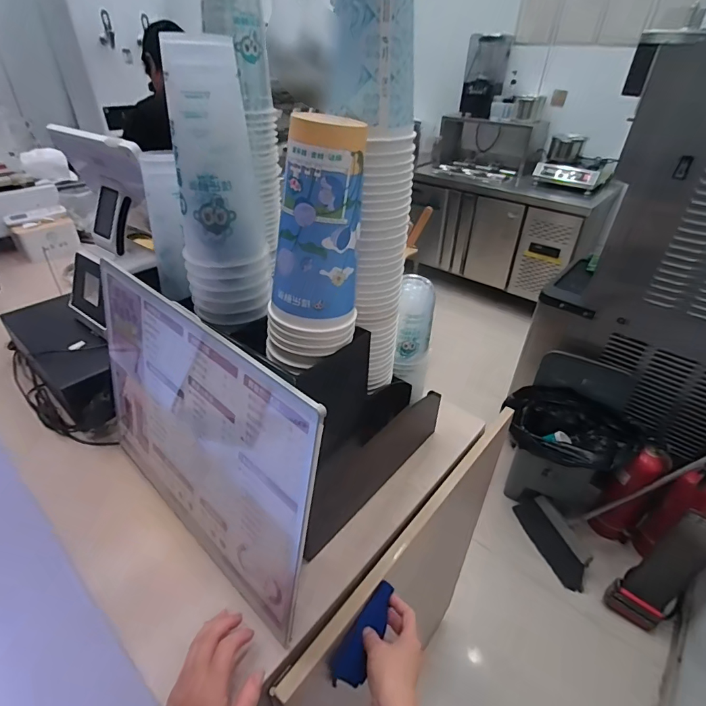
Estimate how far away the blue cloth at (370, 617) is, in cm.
51.5
